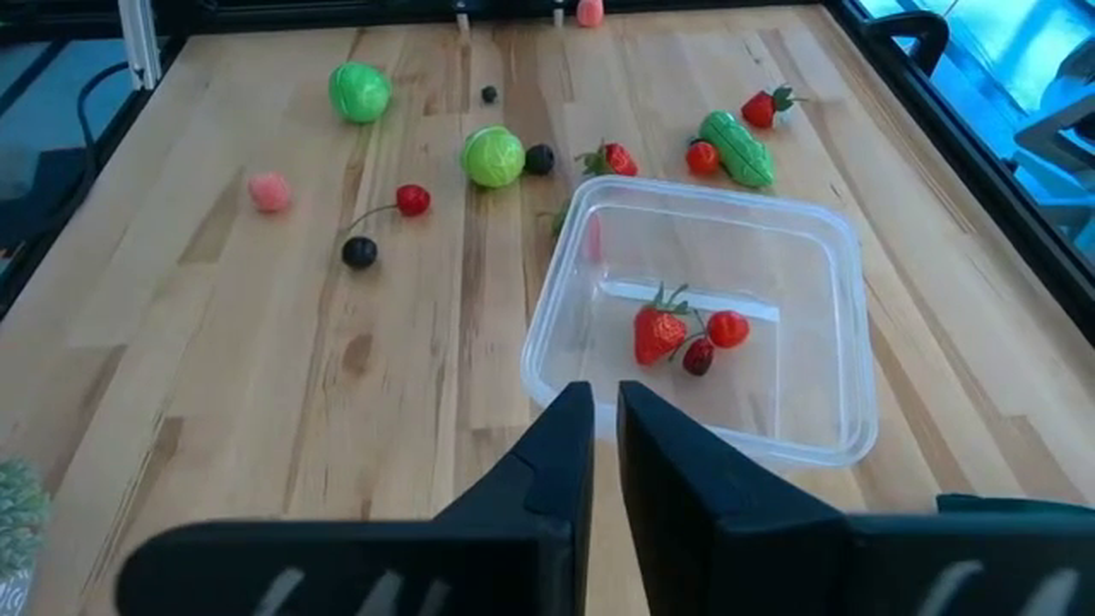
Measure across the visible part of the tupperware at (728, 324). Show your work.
Actual size ≈ 16.4 cm
Endpoints: (542, 293), (871, 349)
Size in pixels = sqrt((871 - 542)^2 + (349 - 293)^2) = 334 px
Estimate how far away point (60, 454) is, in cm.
31.5
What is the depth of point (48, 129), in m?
0.502
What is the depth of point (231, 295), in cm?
38.3
